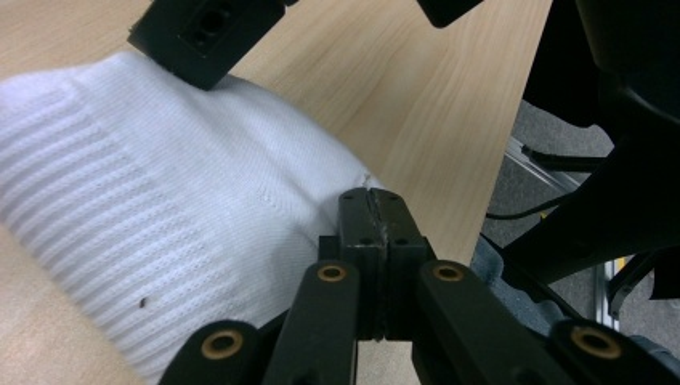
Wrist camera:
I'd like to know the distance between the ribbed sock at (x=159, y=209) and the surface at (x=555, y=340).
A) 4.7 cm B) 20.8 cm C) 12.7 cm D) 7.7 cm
D)
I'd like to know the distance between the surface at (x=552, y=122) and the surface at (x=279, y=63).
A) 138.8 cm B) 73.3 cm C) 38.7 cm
A)
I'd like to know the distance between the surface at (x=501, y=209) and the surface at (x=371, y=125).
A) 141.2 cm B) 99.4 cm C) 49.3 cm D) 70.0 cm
B)
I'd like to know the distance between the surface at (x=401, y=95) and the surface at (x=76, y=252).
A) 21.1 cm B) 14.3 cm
B)
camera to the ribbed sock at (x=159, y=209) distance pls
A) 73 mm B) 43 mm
A)
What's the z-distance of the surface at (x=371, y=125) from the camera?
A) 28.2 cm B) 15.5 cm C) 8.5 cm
B)
